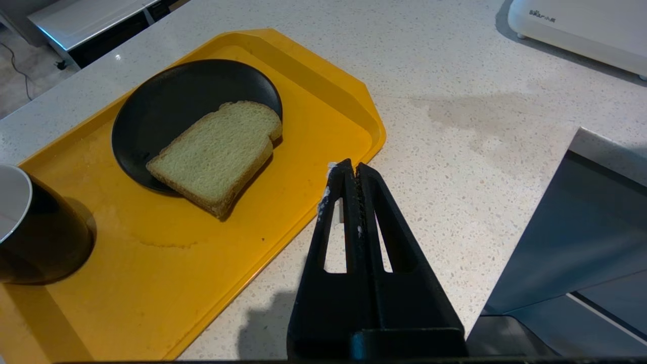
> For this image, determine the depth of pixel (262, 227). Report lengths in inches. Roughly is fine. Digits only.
14
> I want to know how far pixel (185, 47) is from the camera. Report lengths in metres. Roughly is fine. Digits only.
0.50
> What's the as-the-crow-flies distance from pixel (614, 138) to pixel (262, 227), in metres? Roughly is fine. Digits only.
0.44
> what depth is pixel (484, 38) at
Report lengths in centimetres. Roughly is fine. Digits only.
49
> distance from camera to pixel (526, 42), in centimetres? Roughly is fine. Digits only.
48
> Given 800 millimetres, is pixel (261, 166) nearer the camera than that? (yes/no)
yes
